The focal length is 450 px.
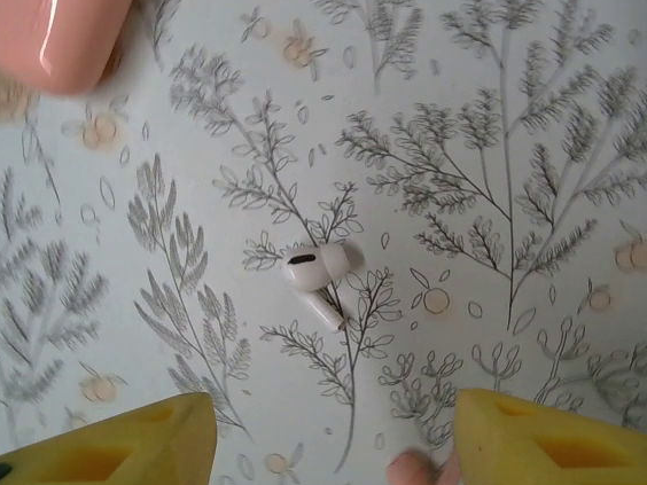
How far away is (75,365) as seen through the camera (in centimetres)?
17.5

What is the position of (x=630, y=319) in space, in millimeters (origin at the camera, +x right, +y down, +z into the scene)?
(105, 26, 150)

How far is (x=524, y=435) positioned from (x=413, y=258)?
88 millimetres

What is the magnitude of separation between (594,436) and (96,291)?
16.2cm

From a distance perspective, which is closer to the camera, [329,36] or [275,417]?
[329,36]

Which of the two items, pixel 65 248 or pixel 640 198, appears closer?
pixel 640 198

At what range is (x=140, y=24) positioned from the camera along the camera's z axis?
14.9 cm

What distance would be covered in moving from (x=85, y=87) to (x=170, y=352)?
0.097 metres

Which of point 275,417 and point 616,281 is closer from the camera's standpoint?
point 616,281

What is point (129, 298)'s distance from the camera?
16.8 cm

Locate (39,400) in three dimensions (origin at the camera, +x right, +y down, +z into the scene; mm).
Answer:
(-115, 64, 180)

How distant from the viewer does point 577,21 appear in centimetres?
13.5

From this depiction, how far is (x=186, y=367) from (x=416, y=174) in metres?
0.111

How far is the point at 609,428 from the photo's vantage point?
0.071 m

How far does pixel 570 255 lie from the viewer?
14.8cm

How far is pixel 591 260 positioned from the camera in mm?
148

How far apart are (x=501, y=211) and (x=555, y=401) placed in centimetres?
7.2

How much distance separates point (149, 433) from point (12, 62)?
12.7 cm

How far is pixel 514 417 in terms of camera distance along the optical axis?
7.6 centimetres

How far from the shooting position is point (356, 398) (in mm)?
166

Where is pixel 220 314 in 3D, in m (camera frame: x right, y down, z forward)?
(-0.038, 0.027, 0.165)
